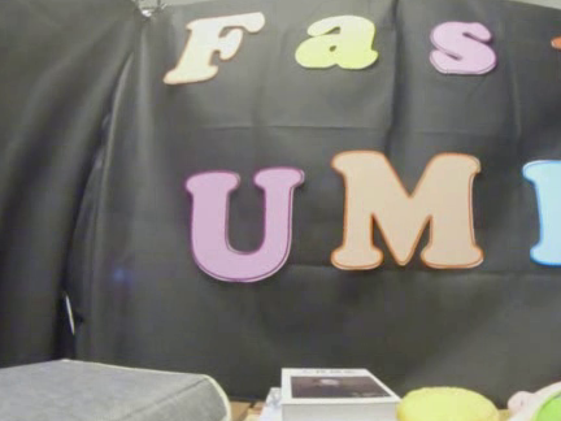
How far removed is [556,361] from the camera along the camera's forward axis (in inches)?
30.72

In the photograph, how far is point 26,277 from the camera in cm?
99.4

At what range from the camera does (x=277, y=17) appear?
1.206 meters

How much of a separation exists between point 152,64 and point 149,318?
2.830 ft

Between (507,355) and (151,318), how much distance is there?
0.899m

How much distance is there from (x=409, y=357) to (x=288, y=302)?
12.87 inches

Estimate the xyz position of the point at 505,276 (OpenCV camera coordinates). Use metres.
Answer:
(0.527, 0.169, 0.888)

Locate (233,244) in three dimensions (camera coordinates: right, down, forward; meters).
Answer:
(-0.119, 0.094, 1.055)

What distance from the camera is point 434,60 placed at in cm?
104.8

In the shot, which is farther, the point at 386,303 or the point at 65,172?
the point at 65,172

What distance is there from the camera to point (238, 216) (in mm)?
1069

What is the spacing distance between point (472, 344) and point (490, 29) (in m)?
1.025

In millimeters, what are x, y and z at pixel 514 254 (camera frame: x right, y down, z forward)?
(553, 107, 896)

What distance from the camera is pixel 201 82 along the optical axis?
119.3cm

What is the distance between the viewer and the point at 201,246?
1.072m

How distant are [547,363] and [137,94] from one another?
1.407m

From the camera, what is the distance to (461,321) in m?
0.891

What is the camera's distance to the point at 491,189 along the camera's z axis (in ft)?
3.099

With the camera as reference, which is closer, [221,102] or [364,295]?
[364,295]

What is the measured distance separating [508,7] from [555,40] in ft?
0.635
